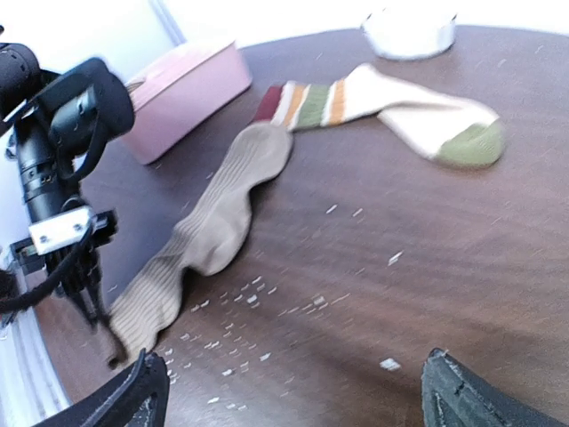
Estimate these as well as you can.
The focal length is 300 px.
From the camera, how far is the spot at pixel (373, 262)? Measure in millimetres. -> About 190 mm
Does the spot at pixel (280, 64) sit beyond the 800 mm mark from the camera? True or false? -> False
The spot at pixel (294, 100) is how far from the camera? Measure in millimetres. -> About 350 mm
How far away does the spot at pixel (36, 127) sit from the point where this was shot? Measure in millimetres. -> About 176 mm
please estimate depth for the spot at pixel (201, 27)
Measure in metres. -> About 0.707 m
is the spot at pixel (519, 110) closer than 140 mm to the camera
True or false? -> False
